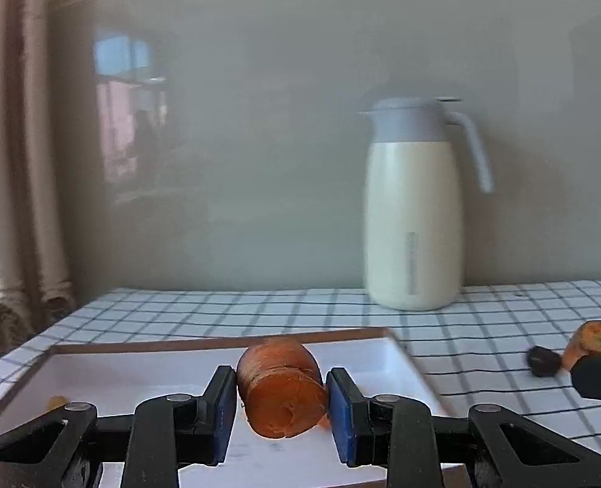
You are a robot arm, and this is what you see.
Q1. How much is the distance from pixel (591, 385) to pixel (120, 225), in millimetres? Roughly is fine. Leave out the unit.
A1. 736

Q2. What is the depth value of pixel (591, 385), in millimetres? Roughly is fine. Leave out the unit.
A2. 161

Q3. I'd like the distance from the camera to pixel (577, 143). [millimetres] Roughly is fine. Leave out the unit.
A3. 613

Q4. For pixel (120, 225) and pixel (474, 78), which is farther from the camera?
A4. pixel (120, 225)

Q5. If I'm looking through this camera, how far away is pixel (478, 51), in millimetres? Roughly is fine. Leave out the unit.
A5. 614

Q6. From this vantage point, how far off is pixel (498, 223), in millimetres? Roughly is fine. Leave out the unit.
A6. 656

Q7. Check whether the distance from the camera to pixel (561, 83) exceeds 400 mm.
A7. yes

